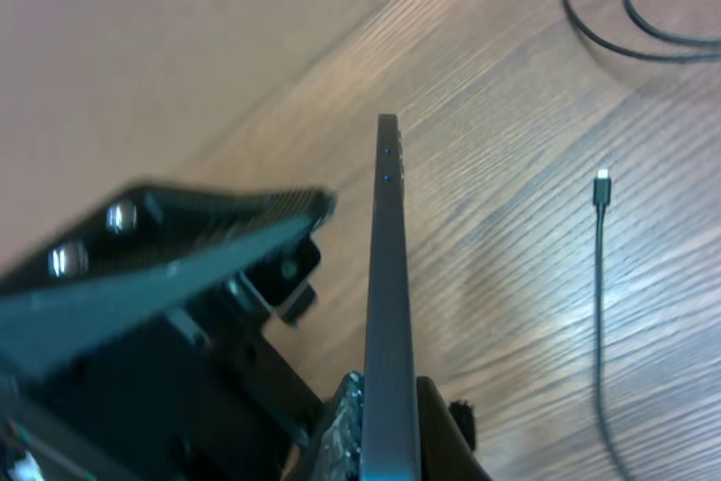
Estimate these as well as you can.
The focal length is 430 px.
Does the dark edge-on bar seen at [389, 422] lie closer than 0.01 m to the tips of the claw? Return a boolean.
False
